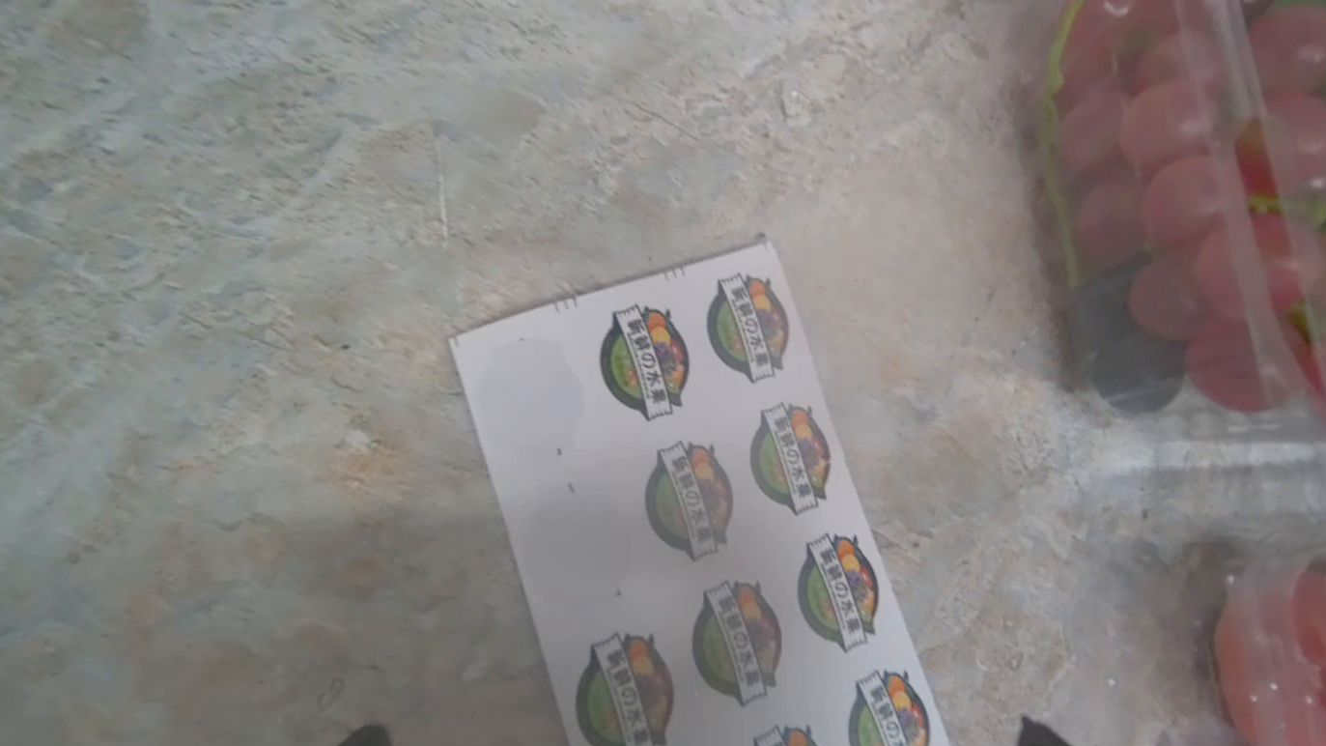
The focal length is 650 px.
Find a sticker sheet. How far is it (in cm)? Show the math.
Pixel: (756, 736)
Endpoints: (542, 647), (874, 540)
Apparent span = √((874 - 542)² + (647 - 540)²) = 349 px
Real span ≈ 7.2 cm
Depth = focal length × real span / apparent span = 650 × 7.2 / 349 = 13.4 cm
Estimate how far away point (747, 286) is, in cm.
14.8
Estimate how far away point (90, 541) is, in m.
0.111
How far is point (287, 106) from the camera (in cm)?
13.2
